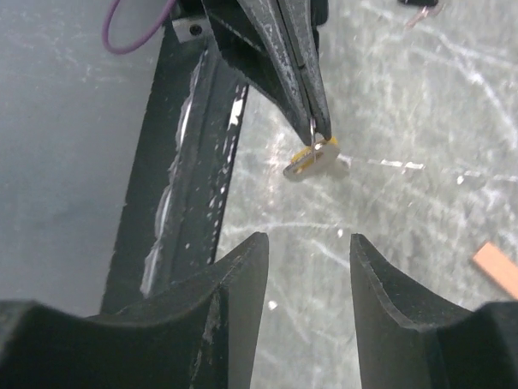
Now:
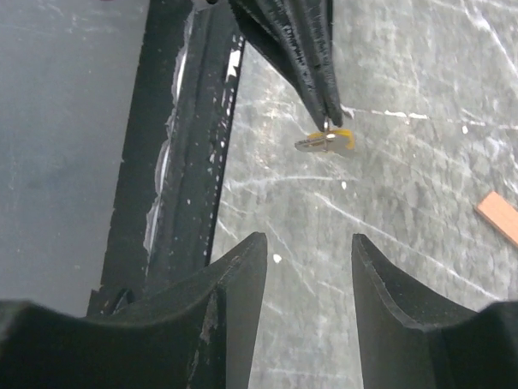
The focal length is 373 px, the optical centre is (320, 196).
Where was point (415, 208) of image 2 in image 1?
[411, 257]
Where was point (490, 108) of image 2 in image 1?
[484, 159]
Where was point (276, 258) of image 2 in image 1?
[272, 305]
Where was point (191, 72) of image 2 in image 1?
[195, 120]
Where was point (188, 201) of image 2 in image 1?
[187, 246]
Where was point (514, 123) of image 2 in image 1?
[508, 174]
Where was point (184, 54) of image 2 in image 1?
[189, 103]
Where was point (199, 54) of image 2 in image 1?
[203, 103]
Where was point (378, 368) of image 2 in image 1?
on the gripper
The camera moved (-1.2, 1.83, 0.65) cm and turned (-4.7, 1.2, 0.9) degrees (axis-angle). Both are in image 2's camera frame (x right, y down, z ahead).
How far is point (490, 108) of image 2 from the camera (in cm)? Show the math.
Match in image 1: (484, 159)
Lens distortion: small
With the camera's turn undone = (484, 159) rotated by (4.7, -1.2, -0.9) degrees = (476, 126)
Disparity in y = 126 - 108 = 18 px
Pixels from centre = 126 - 196 = -70 px
Depth = (focal length * move down - pixels from centre * move ahead) / disparity = (373 * 1.83 - (-70) * 0.65) / 18 = (682.59 - (-45.5)) / 18 = 728.09 / 18 = 40.4 cm
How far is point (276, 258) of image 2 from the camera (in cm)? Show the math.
Match in image 1: (272, 305)
Lens distortion: small
With the camera's turn undone = (272, 305) rotated by (4.7, -1.2, -0.9) degrees = (267, 274)
Disparity in y = 274 - 258 = 16 px
Pixels from centre = 274 - 196 = 78 px
Depth = (focal length * move down - pixels from centre * move ahead) / disparity = (373 * 1.83 - 78 * 0.65) / 16 = (682.59 - 50.7) / 16 = 631.89 / 16 = 39.5 cm
